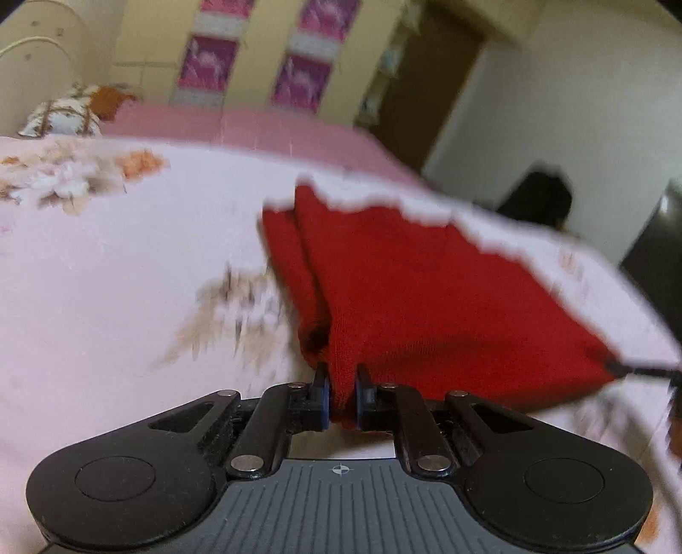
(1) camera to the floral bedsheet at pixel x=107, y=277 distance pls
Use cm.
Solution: Estimated at 17.5 centimetres.
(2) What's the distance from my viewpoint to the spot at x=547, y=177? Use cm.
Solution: 206.2 centimetres from the camera.
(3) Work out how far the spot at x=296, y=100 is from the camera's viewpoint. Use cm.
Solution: Depth: 223.9 centimetres.
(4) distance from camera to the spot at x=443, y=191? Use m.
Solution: The depth is 3.412 metres.
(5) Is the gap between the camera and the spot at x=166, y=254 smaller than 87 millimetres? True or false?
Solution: False
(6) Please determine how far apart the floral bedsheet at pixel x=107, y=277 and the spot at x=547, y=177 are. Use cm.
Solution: Just about 279.9 centimetres.
